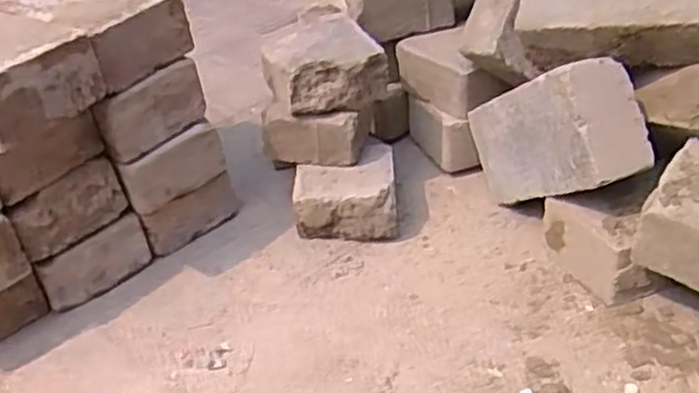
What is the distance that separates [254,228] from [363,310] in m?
0.166

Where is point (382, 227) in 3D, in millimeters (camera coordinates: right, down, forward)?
(34, 31, 751)

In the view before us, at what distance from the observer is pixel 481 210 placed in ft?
2.608

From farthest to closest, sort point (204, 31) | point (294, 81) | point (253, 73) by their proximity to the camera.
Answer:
point (204, 31) → point (253, 73) → point (294, 81)

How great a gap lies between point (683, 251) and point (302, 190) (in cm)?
35.5

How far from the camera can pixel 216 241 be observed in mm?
777

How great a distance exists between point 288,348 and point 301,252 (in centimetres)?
12.3

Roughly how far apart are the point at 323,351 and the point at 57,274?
257 mm

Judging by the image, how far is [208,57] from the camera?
3.775 feet

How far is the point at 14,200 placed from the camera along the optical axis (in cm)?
64.6

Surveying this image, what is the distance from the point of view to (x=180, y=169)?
731mm

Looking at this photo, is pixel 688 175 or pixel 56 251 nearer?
pixel 688 175

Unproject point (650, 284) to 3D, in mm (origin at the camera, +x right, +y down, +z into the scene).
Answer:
(264, 77, 656)

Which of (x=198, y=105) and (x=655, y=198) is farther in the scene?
(x=198, y=105)

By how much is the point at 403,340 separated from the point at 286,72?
10.87 inches

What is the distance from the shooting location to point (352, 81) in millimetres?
733

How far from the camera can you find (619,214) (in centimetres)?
66.3

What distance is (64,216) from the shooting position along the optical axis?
671mm

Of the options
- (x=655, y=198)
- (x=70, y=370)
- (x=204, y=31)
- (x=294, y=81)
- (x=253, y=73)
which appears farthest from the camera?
(x=204, y=31)

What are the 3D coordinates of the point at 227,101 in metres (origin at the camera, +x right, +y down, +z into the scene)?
(-0.169, -0.131, 1.036)

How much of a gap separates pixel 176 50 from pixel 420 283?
31.7 cm

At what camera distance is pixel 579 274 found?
688mm
